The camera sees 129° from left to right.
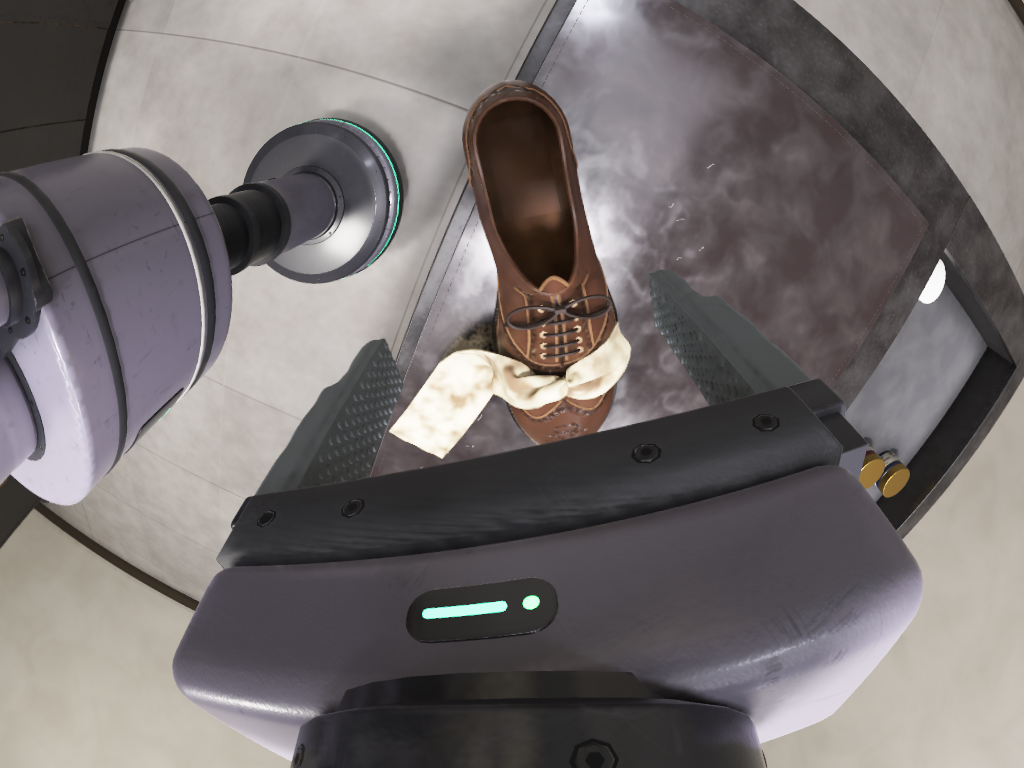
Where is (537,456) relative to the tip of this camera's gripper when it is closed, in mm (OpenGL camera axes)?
(1, -34, 110)

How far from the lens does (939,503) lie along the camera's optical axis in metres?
1.69

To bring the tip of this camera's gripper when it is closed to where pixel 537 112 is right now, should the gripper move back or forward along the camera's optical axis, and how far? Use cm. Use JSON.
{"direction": "forward", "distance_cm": 8.1}

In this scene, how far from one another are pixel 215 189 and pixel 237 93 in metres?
0.32

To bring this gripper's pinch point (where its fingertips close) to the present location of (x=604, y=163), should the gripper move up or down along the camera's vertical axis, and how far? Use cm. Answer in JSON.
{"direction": "up", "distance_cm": 14.4}

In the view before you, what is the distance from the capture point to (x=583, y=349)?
30.1 centimetres

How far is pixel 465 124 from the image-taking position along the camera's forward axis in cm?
23.9

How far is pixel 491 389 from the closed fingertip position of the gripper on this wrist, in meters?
0.22

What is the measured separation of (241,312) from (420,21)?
1.10 metres

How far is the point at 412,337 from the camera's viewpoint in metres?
0.39

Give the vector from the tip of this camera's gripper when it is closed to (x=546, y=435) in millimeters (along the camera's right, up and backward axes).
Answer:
(25, -64, -188)

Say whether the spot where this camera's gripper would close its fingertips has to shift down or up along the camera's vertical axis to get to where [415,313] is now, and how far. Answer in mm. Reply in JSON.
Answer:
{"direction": "up", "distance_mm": 38}

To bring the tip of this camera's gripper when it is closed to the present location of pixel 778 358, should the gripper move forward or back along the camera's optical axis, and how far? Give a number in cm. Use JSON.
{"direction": "back", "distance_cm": 8.8}

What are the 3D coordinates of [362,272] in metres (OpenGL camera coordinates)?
(-0.458, 0.342, -1.312)

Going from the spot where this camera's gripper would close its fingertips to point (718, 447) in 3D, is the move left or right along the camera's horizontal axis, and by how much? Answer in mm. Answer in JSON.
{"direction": "right", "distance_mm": 28}

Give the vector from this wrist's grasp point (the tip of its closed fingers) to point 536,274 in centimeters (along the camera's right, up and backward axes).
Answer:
(1.5, 6.0, -14.9)

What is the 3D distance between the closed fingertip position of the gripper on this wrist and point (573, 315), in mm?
76

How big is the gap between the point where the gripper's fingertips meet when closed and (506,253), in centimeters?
8.7

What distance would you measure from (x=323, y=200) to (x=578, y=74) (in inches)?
30.70

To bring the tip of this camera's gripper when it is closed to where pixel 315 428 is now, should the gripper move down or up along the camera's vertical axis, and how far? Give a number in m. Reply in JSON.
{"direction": "down", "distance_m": 0.035}
